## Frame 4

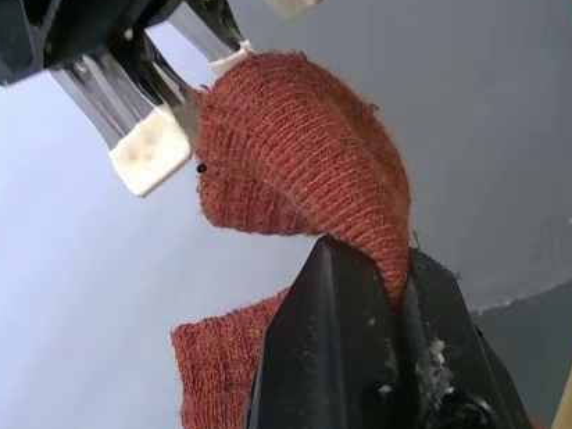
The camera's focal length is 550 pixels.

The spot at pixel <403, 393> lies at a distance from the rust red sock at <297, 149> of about four centimetres.
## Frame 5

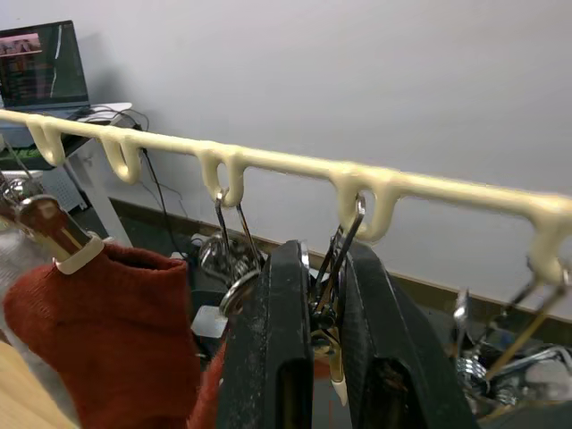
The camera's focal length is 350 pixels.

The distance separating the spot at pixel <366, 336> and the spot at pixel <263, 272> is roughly three centimetres.
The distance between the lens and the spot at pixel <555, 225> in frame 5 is seven centimetres.
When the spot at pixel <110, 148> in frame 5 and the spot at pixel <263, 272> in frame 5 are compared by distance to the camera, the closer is the spot at pixel <263, 272> in frame 5.
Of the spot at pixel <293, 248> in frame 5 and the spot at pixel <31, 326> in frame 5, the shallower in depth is the spot at pixel <293, 248> in frame 5.
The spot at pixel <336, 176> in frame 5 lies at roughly eight centimetres from the camera.
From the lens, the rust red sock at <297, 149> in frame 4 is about nine centimetres away.
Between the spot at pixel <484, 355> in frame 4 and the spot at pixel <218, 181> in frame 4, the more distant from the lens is the spot at pixel <218, 181> in frame 4.
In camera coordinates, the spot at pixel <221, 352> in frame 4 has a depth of nine centimetres.
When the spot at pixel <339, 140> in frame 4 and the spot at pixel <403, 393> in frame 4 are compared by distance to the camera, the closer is the spot at pixel <403, 393> in frame 4.
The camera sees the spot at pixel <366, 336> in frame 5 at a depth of six centimetres.
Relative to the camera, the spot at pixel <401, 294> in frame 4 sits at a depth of eight centimetres.
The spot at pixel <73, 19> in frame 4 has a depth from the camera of ten centimetres.
